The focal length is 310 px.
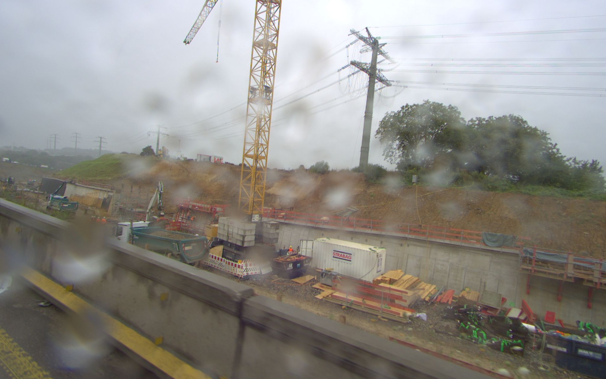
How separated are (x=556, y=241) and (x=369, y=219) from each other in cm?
1676

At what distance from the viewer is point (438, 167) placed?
5390cm

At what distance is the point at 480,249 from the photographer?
92.0 ft

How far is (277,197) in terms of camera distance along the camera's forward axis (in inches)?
2796

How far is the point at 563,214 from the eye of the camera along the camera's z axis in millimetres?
31173

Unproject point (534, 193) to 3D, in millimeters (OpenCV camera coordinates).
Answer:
(26065, -501, 35234)

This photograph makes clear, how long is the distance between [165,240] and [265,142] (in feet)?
40.3

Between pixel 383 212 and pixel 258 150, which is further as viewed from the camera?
pixel 383 212

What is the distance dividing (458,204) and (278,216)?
23031 mm

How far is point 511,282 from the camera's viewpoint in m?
26.3

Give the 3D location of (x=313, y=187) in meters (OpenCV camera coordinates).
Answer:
(2.02, -2.18, 69.38)

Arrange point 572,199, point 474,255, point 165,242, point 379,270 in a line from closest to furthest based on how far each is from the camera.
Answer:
point 165,242 → point 379,270 → point 474,255 → point 572,199

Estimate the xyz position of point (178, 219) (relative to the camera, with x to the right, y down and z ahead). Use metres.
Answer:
(-22.05, 3.52, 54.50)

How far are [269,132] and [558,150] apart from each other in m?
43.9

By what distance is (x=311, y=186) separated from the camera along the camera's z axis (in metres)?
69.9

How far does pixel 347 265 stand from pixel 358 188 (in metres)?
35.1

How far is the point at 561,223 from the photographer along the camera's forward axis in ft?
98.5

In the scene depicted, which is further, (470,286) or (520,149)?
(520,149)

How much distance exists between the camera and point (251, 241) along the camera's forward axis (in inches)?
1077

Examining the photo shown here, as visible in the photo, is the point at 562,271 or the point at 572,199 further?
the point at 572,199

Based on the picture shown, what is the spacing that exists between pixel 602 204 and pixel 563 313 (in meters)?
14.5

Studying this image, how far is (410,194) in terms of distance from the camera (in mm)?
40979

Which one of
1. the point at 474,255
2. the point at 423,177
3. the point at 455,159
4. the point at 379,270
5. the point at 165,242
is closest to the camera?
the point at 165,242
